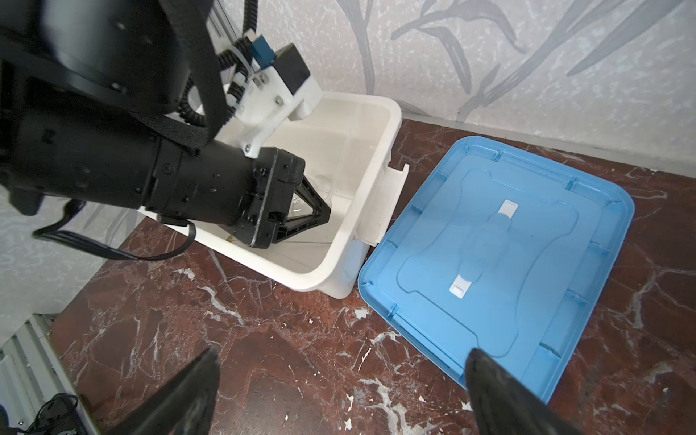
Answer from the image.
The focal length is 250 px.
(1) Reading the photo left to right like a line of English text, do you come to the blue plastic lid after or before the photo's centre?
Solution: After
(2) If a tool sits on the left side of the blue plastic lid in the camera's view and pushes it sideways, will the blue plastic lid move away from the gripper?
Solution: Yes
